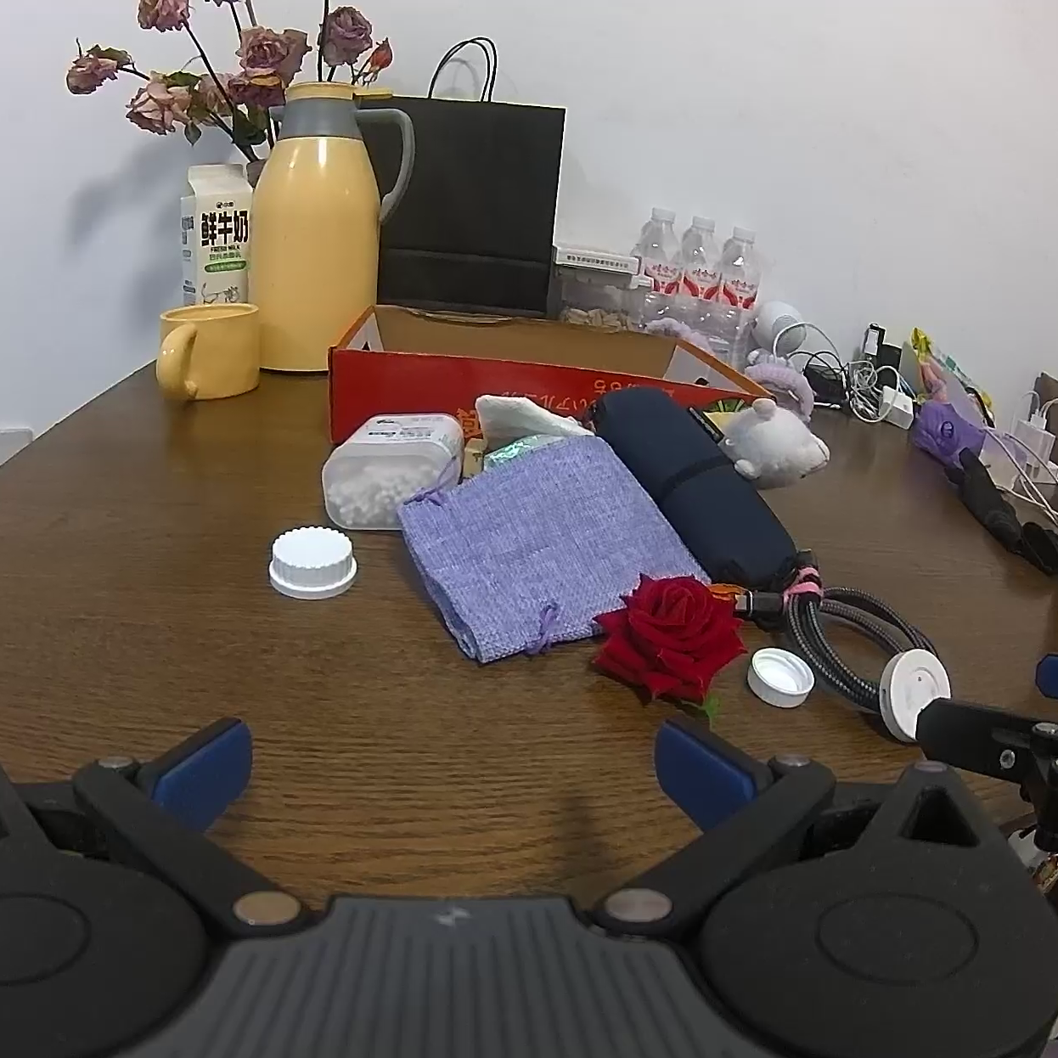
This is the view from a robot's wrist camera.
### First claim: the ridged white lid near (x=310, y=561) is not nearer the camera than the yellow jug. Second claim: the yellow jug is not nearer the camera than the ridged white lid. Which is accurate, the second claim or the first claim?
The second claim.

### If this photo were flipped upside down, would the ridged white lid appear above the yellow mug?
Yes.

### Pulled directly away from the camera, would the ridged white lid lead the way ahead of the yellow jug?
No.

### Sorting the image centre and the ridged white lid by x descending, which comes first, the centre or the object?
The centre.

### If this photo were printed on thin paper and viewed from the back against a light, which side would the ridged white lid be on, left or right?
Right.

